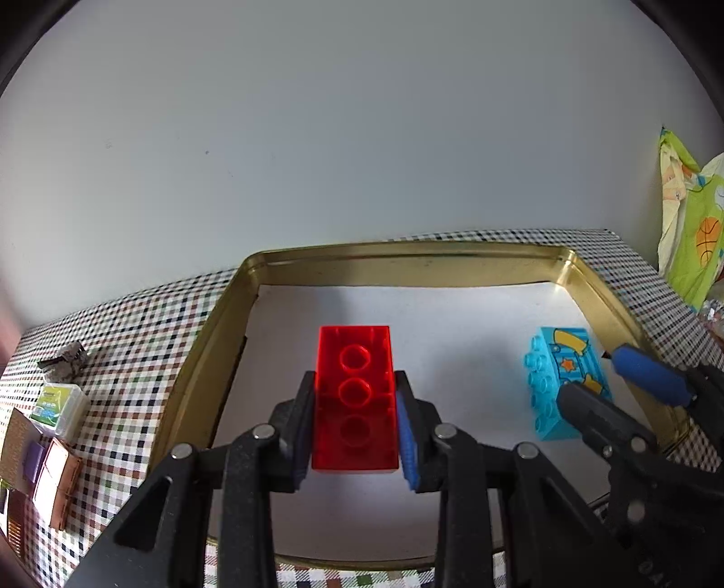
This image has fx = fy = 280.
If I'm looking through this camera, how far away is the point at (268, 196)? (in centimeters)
25.7 centimeters.
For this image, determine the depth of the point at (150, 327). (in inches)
9.2 inches.
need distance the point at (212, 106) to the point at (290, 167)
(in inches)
4.1 inches.
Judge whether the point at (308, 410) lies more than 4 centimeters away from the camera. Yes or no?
Yes.
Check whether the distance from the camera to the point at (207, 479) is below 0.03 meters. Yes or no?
No.
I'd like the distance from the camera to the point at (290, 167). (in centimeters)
24.2 centimeters.
